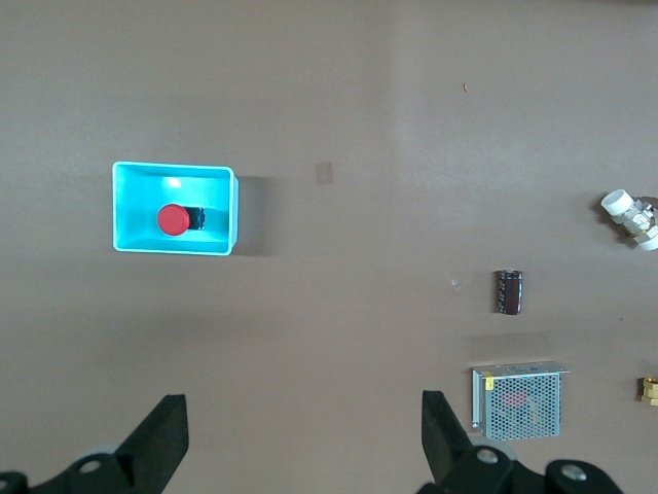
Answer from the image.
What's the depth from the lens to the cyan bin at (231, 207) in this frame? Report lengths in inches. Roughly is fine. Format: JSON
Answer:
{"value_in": 19}
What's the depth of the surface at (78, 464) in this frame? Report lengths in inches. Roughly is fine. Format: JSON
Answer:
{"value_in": 4}
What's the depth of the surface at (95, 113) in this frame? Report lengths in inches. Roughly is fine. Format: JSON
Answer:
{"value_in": 21}
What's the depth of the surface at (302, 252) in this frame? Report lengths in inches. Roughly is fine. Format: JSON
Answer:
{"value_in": 22}
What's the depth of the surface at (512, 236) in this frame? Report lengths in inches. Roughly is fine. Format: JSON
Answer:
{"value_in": 23}
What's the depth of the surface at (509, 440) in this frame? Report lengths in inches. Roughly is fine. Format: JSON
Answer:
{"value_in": 24}
